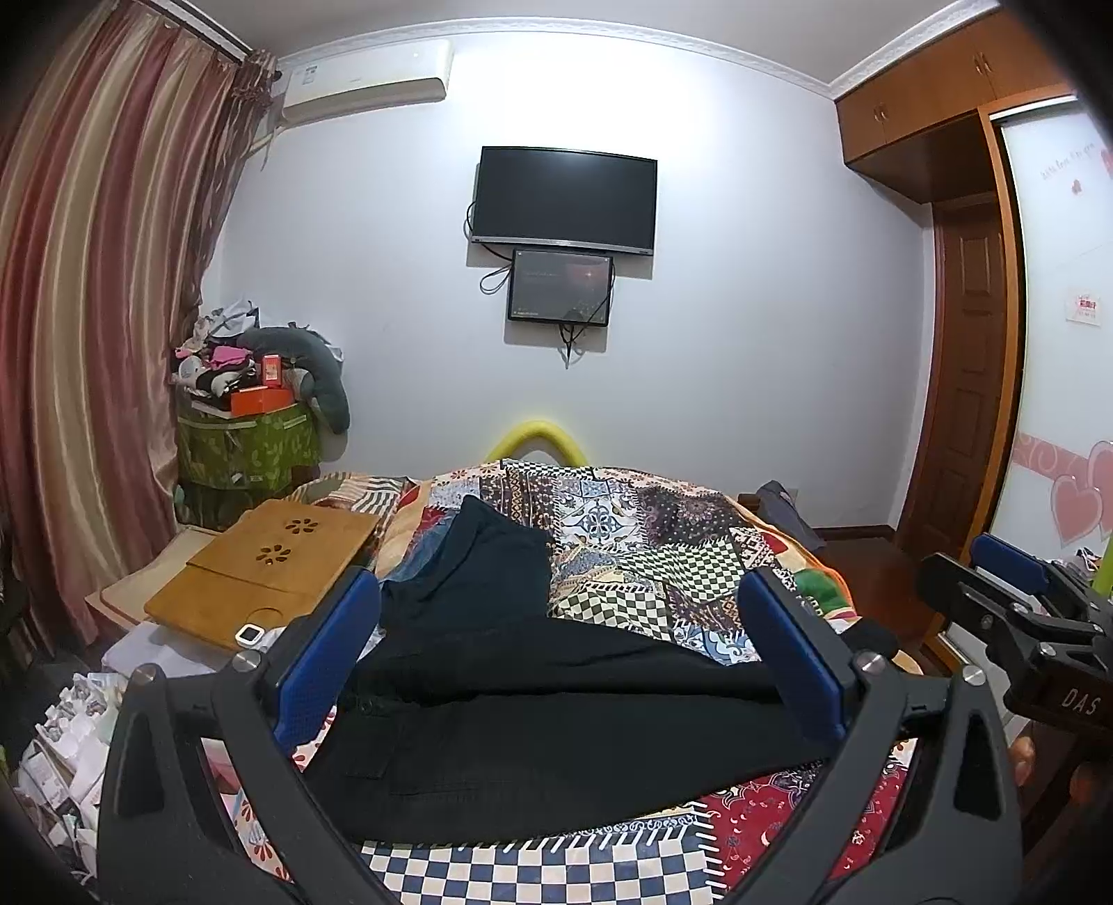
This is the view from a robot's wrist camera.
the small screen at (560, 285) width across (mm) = 389
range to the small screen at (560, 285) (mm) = 1586
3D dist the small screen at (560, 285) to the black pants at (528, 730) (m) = 1.553
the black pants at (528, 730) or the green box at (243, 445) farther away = green box
